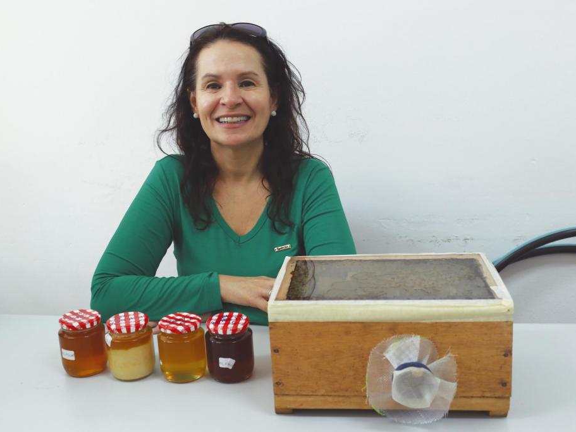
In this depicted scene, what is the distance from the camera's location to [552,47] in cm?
164

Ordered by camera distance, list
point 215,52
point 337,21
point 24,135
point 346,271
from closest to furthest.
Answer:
point 346,271 → point 215,52 → point 337,21 → point 24,135

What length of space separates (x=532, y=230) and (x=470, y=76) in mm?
508

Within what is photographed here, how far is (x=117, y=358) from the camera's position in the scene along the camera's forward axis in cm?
103

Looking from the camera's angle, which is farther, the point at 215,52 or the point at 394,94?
the point at 394,94

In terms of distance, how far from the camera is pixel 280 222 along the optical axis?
4.90 ft

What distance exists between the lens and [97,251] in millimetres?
2095

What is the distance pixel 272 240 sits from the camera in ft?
4.88

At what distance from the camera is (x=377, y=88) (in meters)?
1.75

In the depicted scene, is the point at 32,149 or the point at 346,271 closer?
the point at 346,271

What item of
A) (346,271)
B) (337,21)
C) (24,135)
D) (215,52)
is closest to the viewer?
(346,271)

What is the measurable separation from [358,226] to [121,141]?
2.83ft

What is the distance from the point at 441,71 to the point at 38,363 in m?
1.33

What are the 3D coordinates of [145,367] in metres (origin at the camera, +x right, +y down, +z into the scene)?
(-0.26, 0.28, 1.04)

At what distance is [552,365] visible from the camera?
1.05 m

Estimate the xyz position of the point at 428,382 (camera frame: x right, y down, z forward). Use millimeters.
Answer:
(204, 242, 830)

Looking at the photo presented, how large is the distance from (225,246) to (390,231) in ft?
2.03

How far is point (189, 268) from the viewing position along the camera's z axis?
4.99 feet

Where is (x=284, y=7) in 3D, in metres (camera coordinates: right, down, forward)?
(-0.01, -0.64, 1.76)

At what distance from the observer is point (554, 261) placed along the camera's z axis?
1785 millimetres

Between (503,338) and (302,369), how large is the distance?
0.30 m

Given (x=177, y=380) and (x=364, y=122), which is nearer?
(x=177, y=380)

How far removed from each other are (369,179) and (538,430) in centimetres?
108
